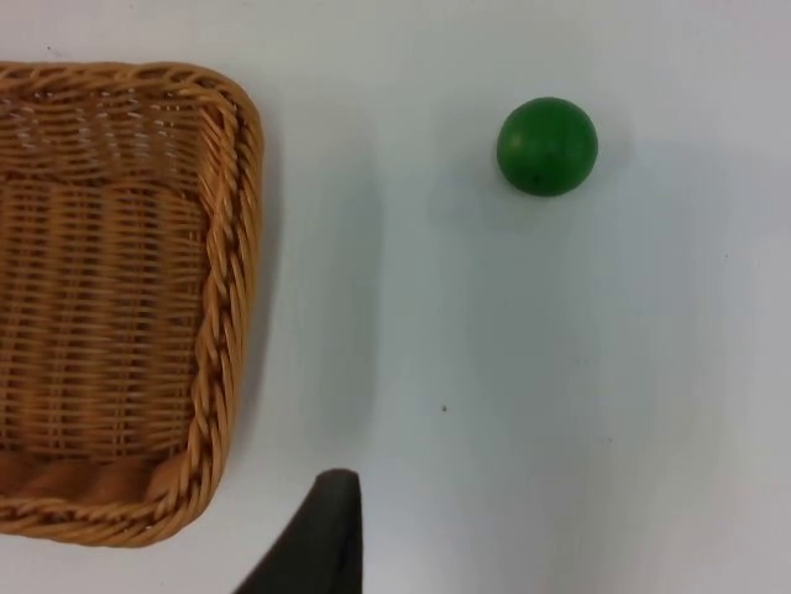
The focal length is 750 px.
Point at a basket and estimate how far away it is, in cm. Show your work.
Location: (229, 309)
Edges: (132, 64), (132, 547)
Size in the image = 547 - 64 = 483 px
Physical size ≈ 19.6 cm
Distance from the camera = focal length * physical size / size in the image = 750 * 19.6 / 483 = 30.4 cm
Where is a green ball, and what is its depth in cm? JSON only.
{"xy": [545, 146], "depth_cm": 33.1}
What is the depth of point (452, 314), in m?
0.349
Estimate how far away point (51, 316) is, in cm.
34.3
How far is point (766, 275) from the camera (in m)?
0.348
